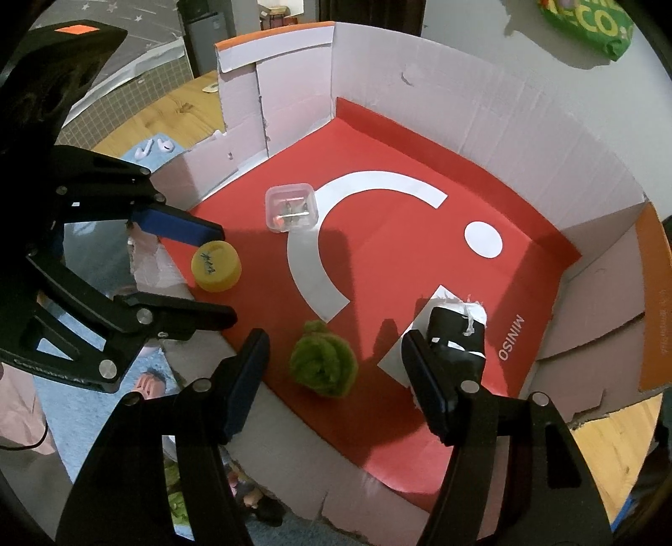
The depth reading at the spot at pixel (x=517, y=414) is 60 mm.
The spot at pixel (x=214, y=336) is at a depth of 127 mm.
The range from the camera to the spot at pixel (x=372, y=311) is 140 mm.
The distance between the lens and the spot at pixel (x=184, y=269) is 145 mm.
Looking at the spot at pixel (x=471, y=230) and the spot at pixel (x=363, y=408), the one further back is the spot at pixel (x=471, y=230).
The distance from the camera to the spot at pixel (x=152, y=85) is 595 mm.
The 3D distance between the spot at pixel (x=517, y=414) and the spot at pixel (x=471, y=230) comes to 135 mm.
